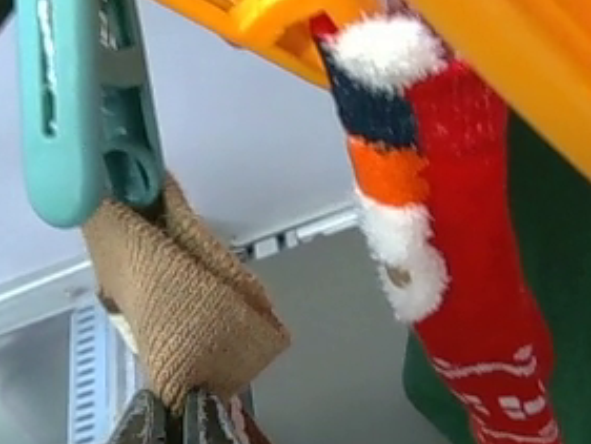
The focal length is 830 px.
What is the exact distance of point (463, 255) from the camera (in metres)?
0.14

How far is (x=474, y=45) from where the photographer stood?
78 millimetres

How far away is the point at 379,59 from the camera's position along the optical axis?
0.375ft

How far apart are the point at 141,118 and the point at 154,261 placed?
0.92 inches

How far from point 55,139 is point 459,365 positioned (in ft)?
0.30

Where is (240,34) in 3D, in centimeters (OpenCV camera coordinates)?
(-0.8, -2.7, 12.4)

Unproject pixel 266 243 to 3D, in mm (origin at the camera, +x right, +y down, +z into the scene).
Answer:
(-27, 19, 716)

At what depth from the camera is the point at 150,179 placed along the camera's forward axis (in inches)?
5.33

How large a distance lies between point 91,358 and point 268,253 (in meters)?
0.18

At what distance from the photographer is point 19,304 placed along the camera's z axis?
2.520ft

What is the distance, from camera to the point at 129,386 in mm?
664

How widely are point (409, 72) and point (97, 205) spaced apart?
0.05 metres

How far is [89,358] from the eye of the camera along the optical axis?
2.291 ft

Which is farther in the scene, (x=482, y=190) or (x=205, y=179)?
(x=205, y=179)

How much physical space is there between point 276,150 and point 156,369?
0.55 metres

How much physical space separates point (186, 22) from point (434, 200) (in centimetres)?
48.9

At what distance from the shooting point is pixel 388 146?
125 mm

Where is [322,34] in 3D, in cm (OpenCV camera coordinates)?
(0.3, -2.6, 11.8)

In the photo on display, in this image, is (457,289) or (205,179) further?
(205,179)

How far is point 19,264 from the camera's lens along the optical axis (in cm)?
76.8
